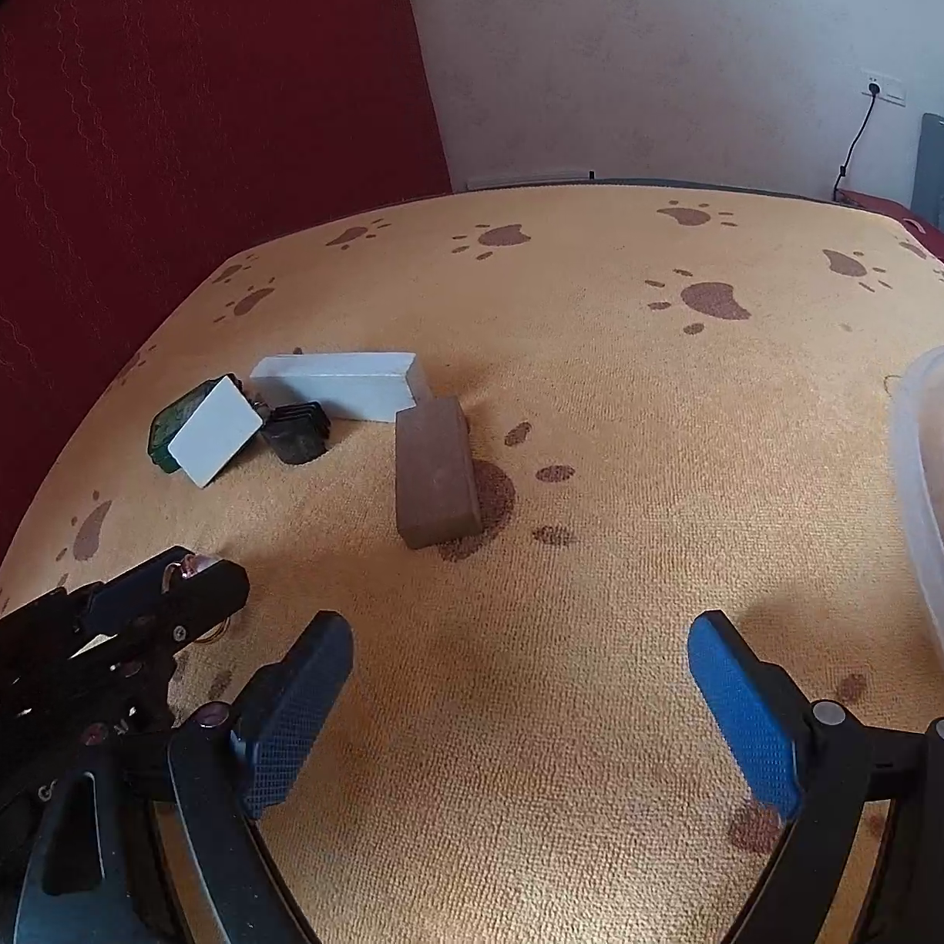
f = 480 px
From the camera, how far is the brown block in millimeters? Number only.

162

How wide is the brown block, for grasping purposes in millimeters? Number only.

29

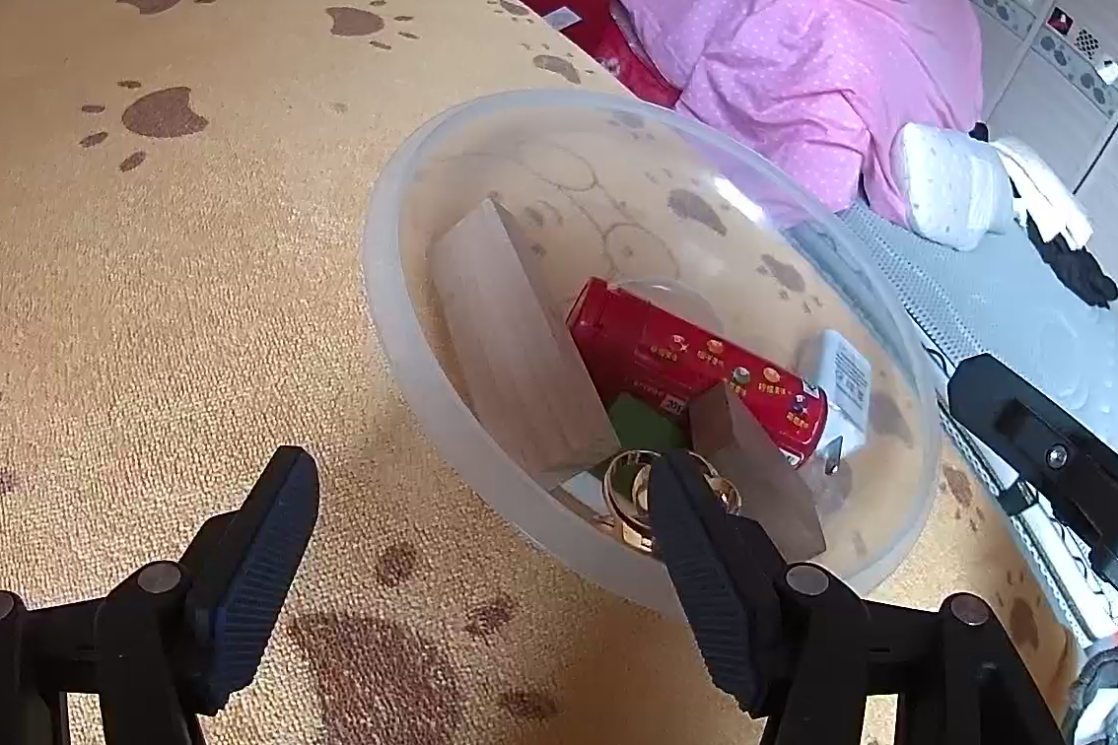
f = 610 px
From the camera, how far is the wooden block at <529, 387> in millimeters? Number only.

158

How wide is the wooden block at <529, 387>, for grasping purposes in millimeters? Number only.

33

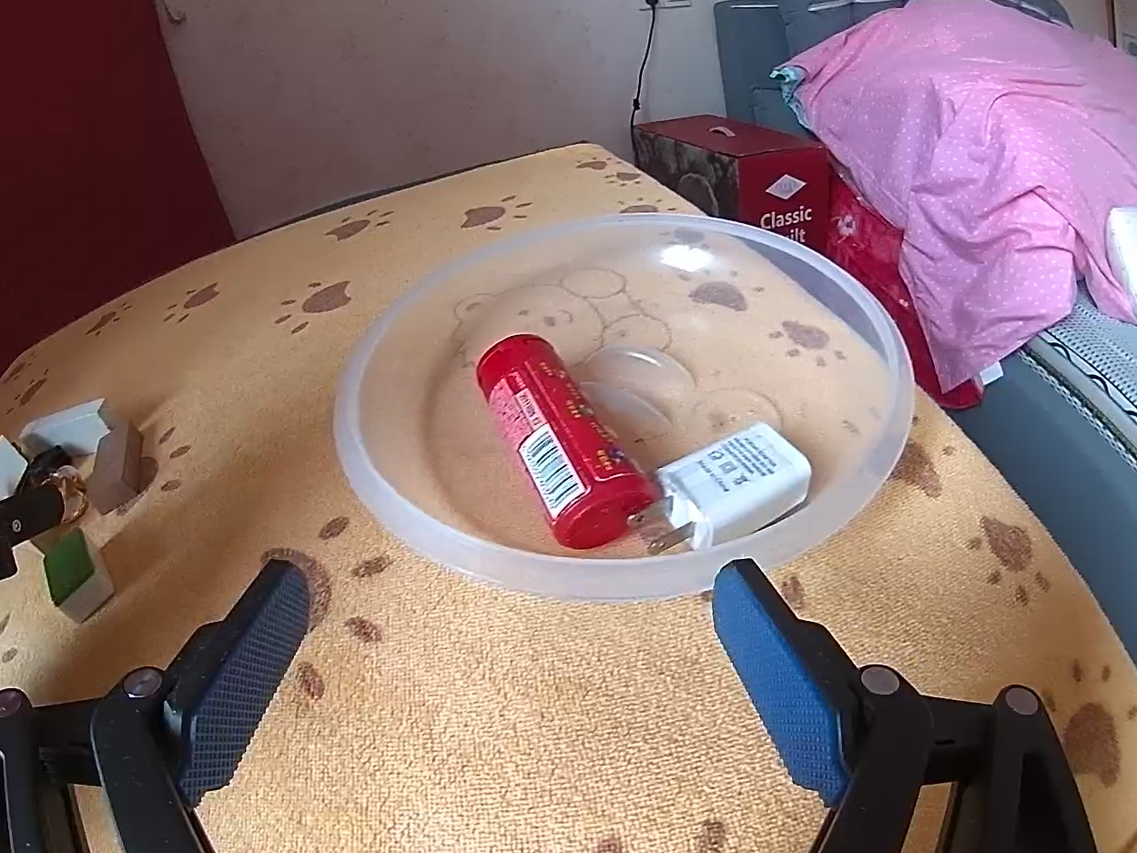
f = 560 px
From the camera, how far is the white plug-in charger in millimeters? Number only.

159

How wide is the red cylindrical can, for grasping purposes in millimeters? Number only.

30

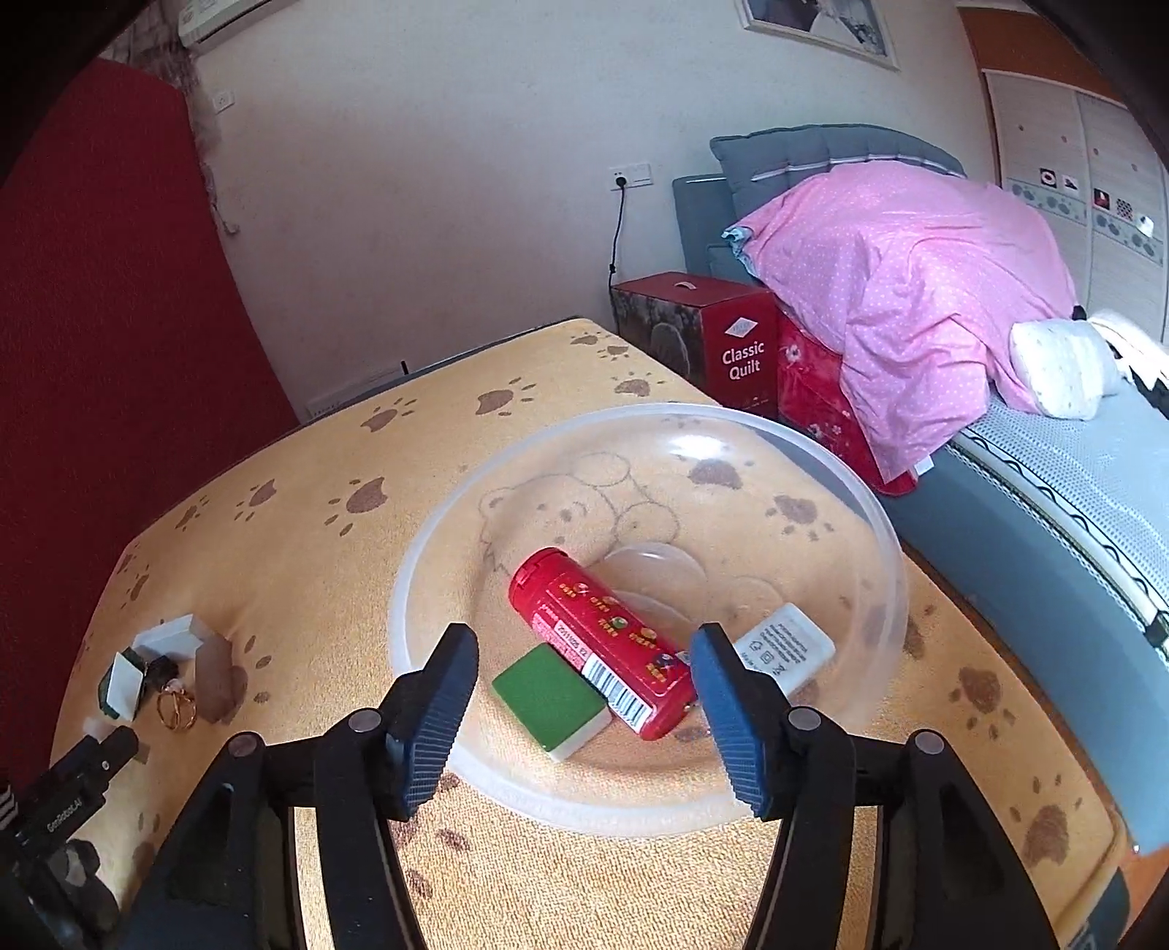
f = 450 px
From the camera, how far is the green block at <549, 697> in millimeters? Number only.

157

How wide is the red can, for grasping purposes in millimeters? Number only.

30

